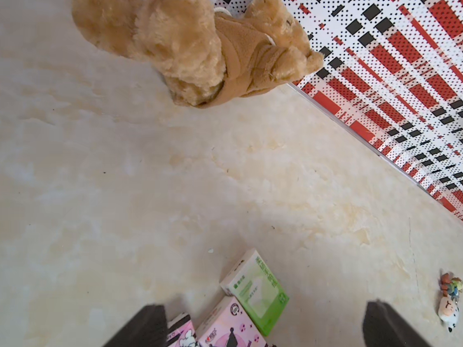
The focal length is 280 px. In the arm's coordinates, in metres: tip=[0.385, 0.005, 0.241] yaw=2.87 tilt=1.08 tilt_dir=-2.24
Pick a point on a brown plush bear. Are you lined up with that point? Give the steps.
Brown plush bear: pixel (220, 58)
Spot straight below the gripper: (122, 316)
Error right in the image ~ 0.024 m
Error up in the image ~ 0.223 m
Image right, in the arm's axes = (cos(yaw), sin(yaw)) = (cos(2.87), sin(2.87)) = (-0.963, 0.268)
Image up, in the arm's axes = (-sin(yaw), cos(yaw)) = (-0.268, -0.963)
Move = error right * image right + error up * image up = 0.024 * (-0.963, 0.268) + 0.223 * (-0.268, -0.963) = (-0.083, -0.208) m
New position = tip + move = (0.385, 0.005) + (-0.083, -0.208) = (0.302, -0.203) m
Length of the move = sqrt((-0.083)**2 + (-0.208)**2) = 0.224 m
Lined up (within 0.02 m)? 0.224 >= 0.02, so no
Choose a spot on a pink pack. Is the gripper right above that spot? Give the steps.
Pink pack: pixel (234, 344)
Spot straight below the gripper: (122, 316)
Error right in the image ~ 0.107 m
Error up in the image ~ -0.025 m
Image right, in the arm's axes = (cos(yaw), sin(yaw)) = (cos(2.87), sin(2.87)) = (-0.963, 0.268)
Image up, in the arm's axes = (-sin(yaw), cos(yaw)) = (-0.268, -0.963)
Move = error right * image right + error up * image up = 0.107 * (-0.963, 0.268) + (-0.025) * (-0.268, -0.963) = (-0.096, 0.053) m
New position = tip + move = (0.385, 0.005) + (-0.096, 0.053) = (0.289, 0.058) m
Length of the move = sqrt((-0.096)**2 + 0.053**2) = 0.110 m
Lined up (within 0.02 m)? 0.110 >= 0.02, so no
